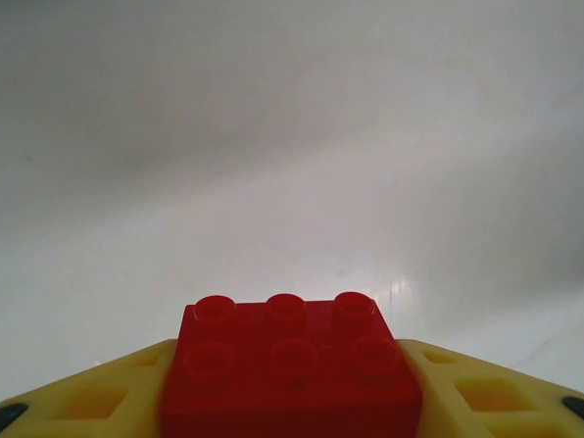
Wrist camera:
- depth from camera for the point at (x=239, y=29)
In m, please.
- 0.174 m.
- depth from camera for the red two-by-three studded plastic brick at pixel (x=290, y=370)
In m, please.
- 0.074 m.
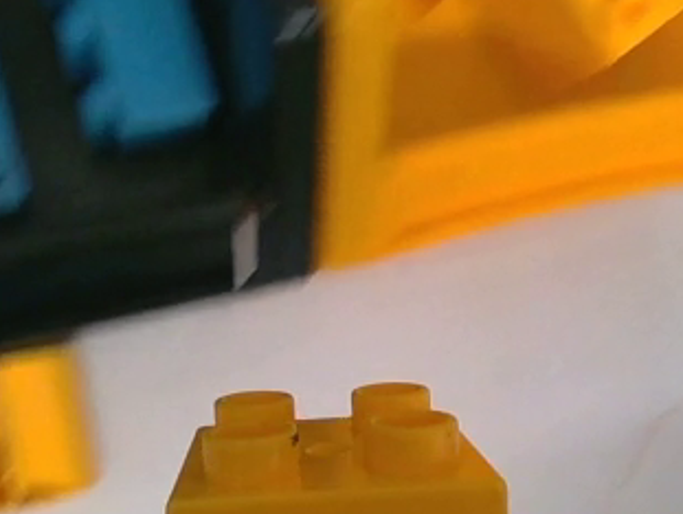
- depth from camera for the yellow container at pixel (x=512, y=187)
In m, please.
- 0.194 m.
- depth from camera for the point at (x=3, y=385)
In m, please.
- 0.177 m.
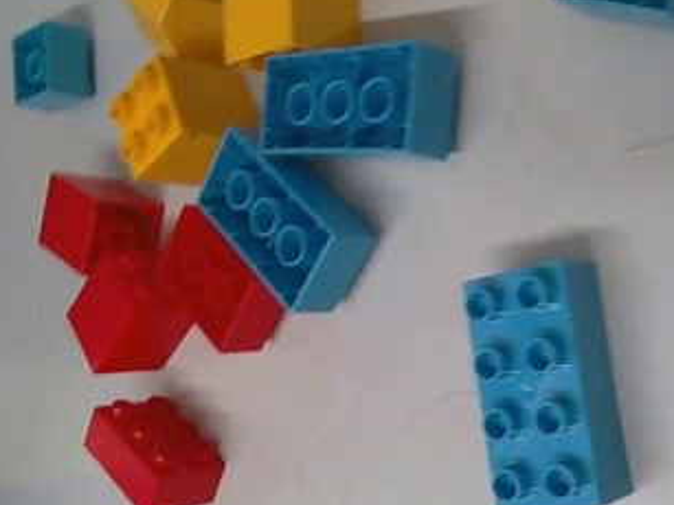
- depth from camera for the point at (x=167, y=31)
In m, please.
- 0.322 m.
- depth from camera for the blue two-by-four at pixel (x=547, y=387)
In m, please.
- 0.215 m.
